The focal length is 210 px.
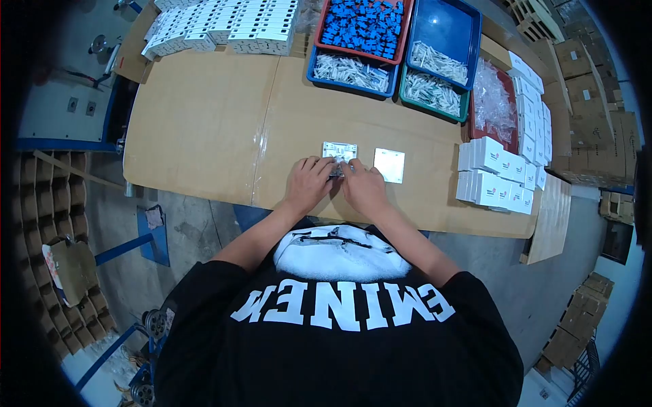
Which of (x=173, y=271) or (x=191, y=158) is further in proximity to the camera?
(x=173, y=271)

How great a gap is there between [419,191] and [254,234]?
0.460 metres

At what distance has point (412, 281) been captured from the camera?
32.2cm

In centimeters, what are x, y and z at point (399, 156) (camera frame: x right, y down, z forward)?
(18.9, -11.1, 54.8)

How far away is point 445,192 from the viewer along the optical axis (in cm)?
57.4

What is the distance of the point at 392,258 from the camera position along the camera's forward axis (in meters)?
0.388

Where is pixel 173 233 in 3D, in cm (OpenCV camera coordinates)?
(-117.7, 27.4, 121.4)

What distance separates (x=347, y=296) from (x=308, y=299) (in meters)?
0.055

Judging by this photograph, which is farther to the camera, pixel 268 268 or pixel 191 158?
pixel 191 158

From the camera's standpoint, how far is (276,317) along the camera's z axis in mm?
215

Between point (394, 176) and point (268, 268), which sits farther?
point (394, 176)

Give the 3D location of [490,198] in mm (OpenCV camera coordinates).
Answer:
(437, 5, 452)

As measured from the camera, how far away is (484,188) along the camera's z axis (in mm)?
449

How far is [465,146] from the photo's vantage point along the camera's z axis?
53.1 centimetres

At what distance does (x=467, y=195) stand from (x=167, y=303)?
3.535ft

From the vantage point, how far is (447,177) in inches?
22.51

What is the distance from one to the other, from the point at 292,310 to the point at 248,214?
391 mm

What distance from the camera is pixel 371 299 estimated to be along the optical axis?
0.850 ft

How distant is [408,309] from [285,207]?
0.340 m

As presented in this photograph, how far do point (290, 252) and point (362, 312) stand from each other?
0.179 meters

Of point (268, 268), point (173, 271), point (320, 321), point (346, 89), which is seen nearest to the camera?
point (320, 321)

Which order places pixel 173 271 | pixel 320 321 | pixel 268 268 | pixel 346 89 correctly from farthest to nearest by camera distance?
pixel 173 271 → pixel 346 89 → pixel 268 268 → pixel 320 321

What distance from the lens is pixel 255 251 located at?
0.402 m
